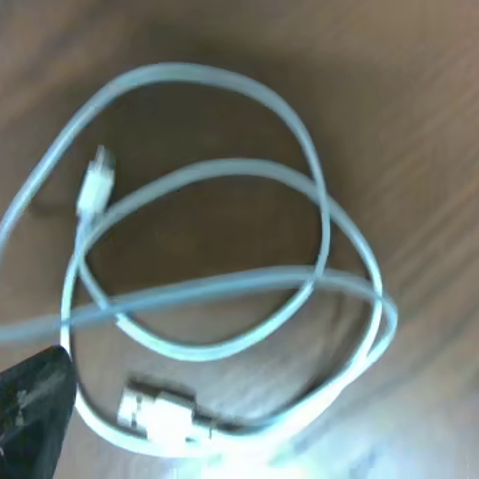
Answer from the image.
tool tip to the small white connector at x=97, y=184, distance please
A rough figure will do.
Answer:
That's about 0.11 meters.
